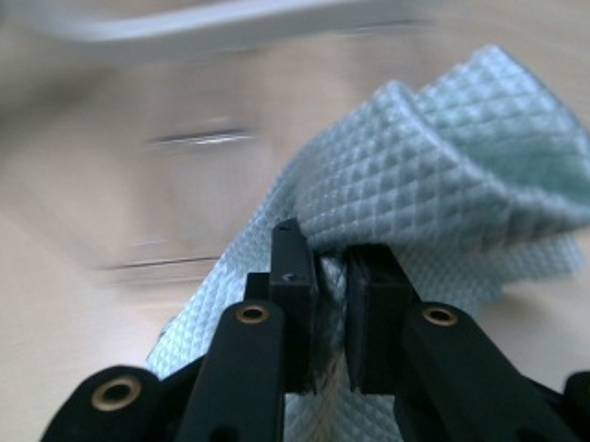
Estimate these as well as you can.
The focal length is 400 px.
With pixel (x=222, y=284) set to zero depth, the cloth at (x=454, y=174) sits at -4.2cm.
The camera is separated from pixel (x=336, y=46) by 23.5cm.
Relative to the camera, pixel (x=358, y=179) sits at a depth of 8.2cm.
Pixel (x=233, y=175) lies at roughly 18.3cm from the camera.
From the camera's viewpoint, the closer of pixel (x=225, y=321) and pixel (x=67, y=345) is pixel (x=225, y=321).
